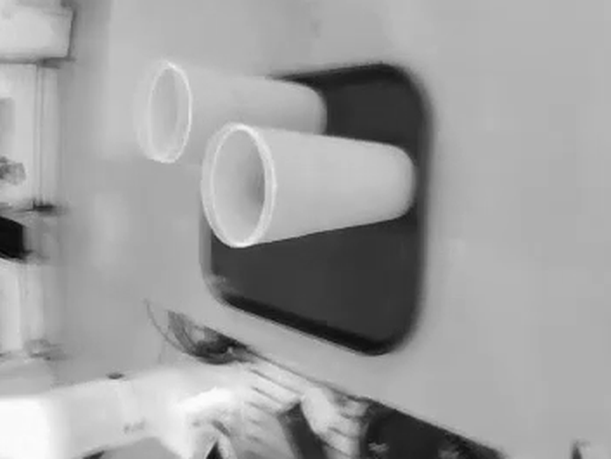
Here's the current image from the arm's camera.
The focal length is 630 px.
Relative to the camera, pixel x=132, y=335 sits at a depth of 311.5 cm.
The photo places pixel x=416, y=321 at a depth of 53.6 cm.
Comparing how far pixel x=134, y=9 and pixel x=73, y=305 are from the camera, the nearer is pixel x=134, y=9.
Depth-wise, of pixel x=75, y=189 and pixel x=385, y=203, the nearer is pixel x=385, y=203.
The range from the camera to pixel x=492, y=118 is 46.6 cm.
